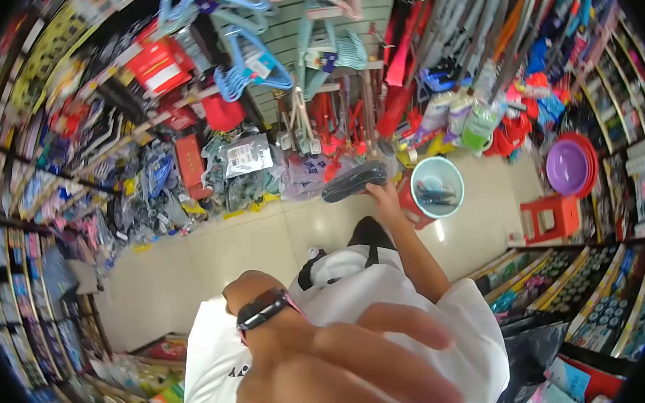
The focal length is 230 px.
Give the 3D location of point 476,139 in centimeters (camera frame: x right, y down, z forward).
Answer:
(83.9, -33.0, 102.3)

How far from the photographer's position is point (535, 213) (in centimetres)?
134.2

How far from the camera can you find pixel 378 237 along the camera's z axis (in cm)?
88.4

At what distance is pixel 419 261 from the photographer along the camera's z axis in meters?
0.43

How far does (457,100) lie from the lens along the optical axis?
2.929ft

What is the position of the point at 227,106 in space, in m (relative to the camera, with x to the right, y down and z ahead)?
(-0.378, -0.375, 0.815)

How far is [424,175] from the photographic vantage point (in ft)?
3.96

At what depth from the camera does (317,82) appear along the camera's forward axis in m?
0.76

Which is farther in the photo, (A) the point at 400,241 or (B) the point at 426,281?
(A) the point at 400,241

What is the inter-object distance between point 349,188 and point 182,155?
0.99m

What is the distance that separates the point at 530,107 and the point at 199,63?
222.2 centimetres

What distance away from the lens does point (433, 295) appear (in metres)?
0.37

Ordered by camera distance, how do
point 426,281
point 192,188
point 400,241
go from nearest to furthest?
point 426,281 → point 400,241 → point 192,188

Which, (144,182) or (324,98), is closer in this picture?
(324,98)

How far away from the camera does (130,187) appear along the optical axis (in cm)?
121.5

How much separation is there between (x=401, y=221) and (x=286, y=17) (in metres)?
0.68

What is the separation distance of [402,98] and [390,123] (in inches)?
5.23

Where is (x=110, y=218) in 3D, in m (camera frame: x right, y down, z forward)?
(-1.562, 0.139, 1.167)

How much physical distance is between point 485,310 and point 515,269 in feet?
5.12

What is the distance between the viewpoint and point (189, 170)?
1036 millimetres

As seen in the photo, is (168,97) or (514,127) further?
(514,127)

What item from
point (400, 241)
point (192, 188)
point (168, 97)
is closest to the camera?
point (400, 241)

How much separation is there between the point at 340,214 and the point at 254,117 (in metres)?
0.91
